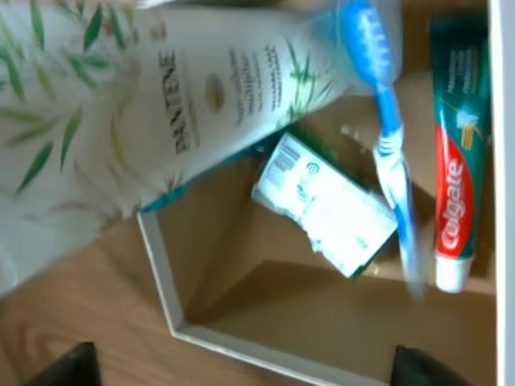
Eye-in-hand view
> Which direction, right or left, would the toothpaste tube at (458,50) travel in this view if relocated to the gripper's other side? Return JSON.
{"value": "left"}
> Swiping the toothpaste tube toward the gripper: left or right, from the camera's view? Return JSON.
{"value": "left"}
